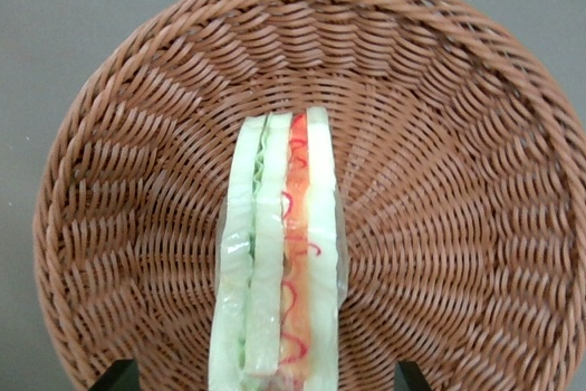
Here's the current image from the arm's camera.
* **fingertips → the sandwich at pixel (276, 289) (centimetres):** 3
